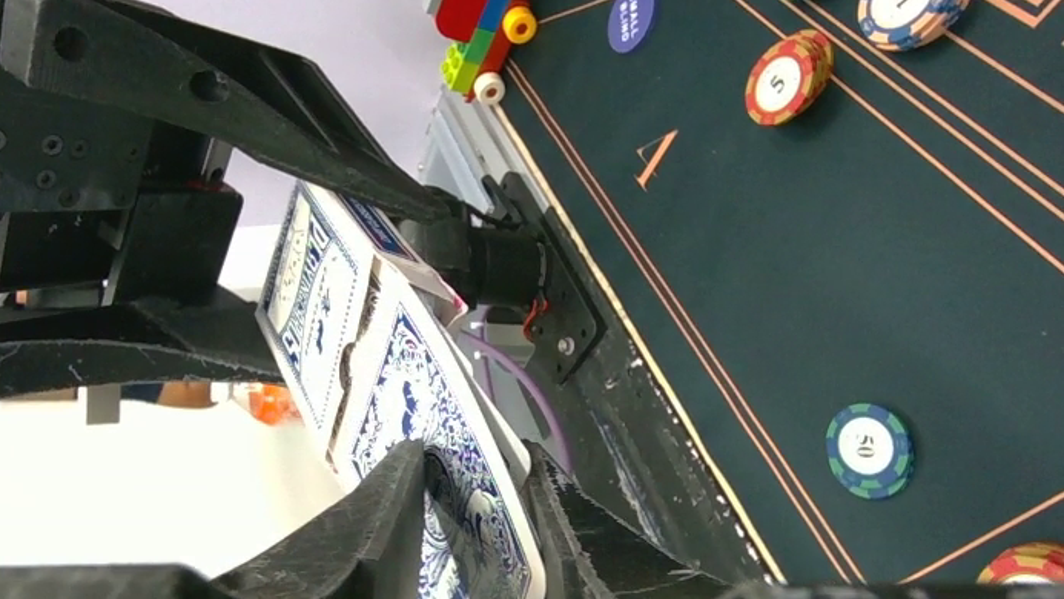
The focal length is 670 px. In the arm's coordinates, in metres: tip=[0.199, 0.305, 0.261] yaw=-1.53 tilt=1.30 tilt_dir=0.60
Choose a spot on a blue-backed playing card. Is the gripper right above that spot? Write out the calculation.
Blue-backed playing card: pixel (413, 401)
Where the gripper would land: (1018, 474)
Offset right in the image ≈ -0.006 m
Offset up in the image ≈ 0.018 m
Image right, in the arm's axes = (cos(yaw), sin(yaw)) = (cos(-1.53), sin(-1.53)) = (0.041, -0.999)
Image up, in the arm's axes = (-sin(yaw), cos(yaw)) = (0.999, 0.041)
Move = offset right * image right + offset up * image up = -0.006 * (0.041, -0.999) + 0.018 * (0.999, 0.041) = (0.018, 0.007) m
Goal = tip + move = (0.199, 0.305) + (0.018, 0.007) = (0.217, 0.312) m
Length of the move = sqrt(0.018^2 + 0.007^2) = 0.019 m
Lined up (within 0.02 m)? 0.019 < 0.02, so yes
